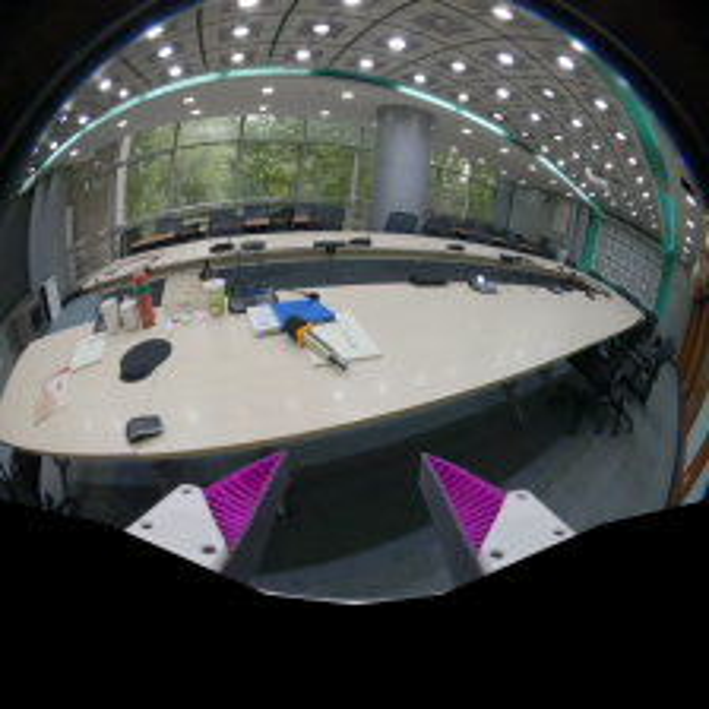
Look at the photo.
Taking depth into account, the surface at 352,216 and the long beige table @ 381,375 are 6109 millimeters apart.
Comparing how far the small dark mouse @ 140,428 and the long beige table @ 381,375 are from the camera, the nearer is the small dark mouse.
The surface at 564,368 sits 2286 millimeters from the camera.
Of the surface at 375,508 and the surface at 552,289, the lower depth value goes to the surface at 375,508.
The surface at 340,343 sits 868 millimeters from the camera.
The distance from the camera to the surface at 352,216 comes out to 5931 millimeters.
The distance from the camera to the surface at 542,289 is 1979 millimeters.
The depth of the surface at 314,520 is 1094 millimeters.
